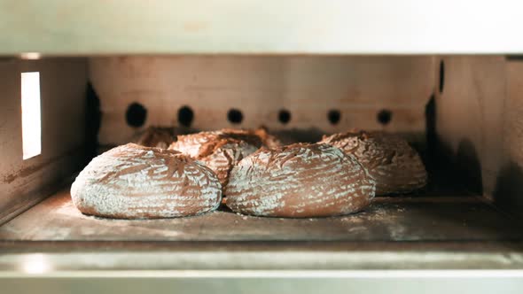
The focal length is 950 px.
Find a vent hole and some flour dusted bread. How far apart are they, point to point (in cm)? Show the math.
Vent hole: at (441, 76), depth ≈ 176.2 cm
Flour dusted bread: at (300, 182), depth ≈ 140.5 cm
Gap across the image ≈ 33.2 cm
Depth gap = 176.2 - 140.5 = 35.7 cm
Total distance = √(gap across the image² + depth gap²) = √(33.2² + 35.7²) = 48.8 cm
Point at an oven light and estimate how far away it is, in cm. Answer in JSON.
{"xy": [31, 114], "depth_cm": 154.2}
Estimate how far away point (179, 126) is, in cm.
180.1
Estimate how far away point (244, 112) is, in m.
1.804
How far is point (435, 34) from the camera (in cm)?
121.0
